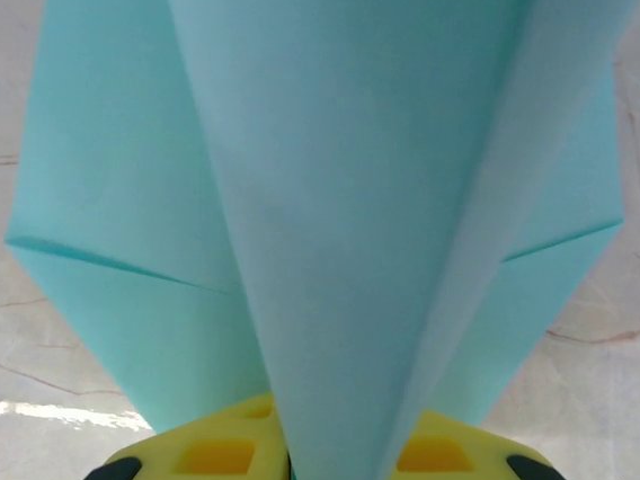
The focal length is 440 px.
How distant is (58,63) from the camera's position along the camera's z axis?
70mm

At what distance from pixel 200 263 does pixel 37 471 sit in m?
0.07

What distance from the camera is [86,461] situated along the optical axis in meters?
0.10

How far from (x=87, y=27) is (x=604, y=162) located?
0.09 m

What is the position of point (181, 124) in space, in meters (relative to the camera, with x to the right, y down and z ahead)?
(-0.023, -0.019, 0.073)

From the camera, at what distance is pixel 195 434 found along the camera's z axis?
0.226 ft

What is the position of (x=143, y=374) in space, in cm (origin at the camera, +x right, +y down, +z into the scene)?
(-3.7, 2.8, 9.1)

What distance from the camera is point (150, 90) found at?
71 millimetres

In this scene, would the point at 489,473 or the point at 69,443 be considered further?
the point at 69,443

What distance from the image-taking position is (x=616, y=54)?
66 mm

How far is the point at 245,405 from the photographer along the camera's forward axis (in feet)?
0.26

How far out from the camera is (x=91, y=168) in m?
0.08

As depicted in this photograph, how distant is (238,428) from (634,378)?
0.254 ft

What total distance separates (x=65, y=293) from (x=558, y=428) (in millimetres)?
104

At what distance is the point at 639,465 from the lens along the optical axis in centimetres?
9.6

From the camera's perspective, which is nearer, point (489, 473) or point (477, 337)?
point (489, 473)

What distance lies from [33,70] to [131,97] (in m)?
0.02

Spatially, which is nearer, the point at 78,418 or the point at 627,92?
the point at 627,92

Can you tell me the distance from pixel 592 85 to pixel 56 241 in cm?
9.5

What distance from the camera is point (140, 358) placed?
9.0 centimetres

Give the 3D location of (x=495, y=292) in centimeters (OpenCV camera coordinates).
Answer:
(3.2, 1.0, 8.2)
